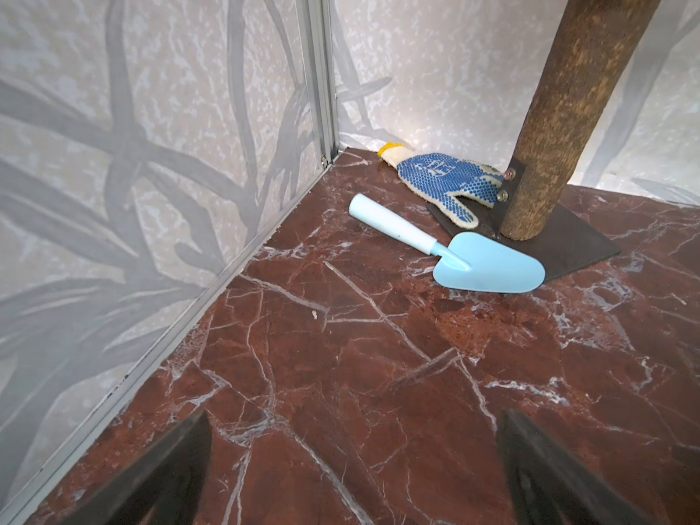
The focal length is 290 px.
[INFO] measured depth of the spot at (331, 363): 23.8 cm
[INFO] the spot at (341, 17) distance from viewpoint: 40.3 cm
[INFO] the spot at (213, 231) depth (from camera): 35.0 cm
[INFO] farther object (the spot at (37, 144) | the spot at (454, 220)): The spot at (454, 220)
